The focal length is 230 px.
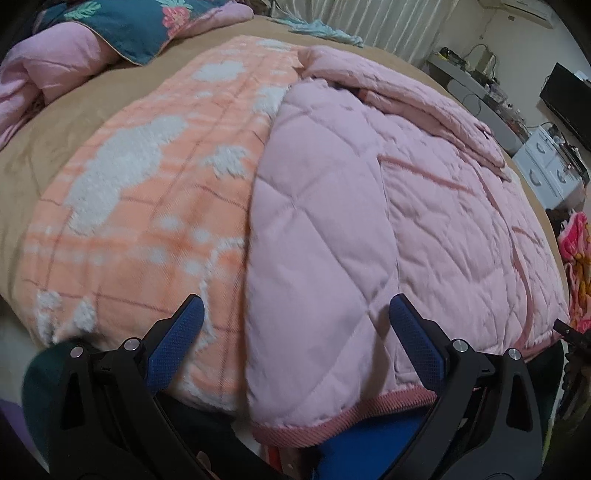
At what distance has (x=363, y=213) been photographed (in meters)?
0.13

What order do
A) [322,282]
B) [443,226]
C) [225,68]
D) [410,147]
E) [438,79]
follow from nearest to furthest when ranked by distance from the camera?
[322,282]
[443,226]
[410,147]
[225,68]
[438,79]

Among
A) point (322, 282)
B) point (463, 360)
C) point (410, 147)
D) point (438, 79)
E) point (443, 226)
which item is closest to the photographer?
point (463, 360)

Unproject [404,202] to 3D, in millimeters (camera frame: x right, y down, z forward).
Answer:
(80, -24, 152)

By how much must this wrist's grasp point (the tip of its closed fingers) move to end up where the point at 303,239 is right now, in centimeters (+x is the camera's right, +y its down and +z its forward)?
(0.4, -3.2, -1.7)

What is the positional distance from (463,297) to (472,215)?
87 millimetres

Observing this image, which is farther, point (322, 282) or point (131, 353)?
point (322, 282)

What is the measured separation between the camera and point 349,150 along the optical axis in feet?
0.53

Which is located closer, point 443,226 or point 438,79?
point 443,226

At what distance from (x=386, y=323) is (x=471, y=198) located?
6.60 inches

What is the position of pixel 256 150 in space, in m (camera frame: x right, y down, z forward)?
(-0.031, -0.066, 0.169)

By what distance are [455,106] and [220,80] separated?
45.3cm

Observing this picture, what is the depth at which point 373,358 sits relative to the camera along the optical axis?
100mm

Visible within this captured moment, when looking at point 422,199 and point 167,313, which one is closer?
point 167,313

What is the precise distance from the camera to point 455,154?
287 millimetres

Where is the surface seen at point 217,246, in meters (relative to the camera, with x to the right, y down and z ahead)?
(-0.046, 0.007, 0.129)

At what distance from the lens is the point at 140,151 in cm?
15.8

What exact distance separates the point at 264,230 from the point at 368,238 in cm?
5.7

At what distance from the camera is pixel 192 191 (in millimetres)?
137

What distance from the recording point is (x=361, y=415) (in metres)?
0.08

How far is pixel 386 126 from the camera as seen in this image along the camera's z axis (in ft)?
0.75

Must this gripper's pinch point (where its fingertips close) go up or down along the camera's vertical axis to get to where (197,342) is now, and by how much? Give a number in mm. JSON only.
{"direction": "down", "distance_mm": 20}

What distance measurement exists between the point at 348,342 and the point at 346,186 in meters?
0.09

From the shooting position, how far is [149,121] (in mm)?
186

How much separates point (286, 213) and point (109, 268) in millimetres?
110

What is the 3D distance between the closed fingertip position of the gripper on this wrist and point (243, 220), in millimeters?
55

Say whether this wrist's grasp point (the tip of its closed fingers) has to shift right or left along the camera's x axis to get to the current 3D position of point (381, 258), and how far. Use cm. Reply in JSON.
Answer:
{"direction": "right", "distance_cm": 4.7}
